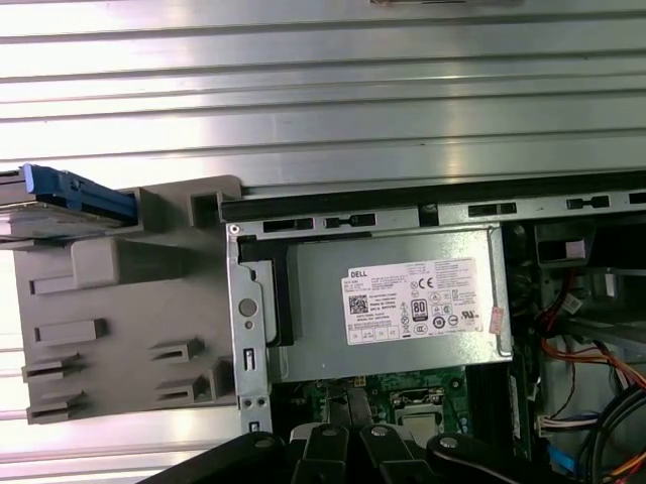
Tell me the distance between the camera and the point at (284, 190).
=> Approx. 38.3 cm.
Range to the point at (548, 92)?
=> Approx. 39.1 cm.
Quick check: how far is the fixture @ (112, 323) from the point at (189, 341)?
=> Approx. 7.7 cm.
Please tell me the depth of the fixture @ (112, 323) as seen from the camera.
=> Approx. 36.7 cm.
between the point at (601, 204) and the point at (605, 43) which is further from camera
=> The point at (605, 43).
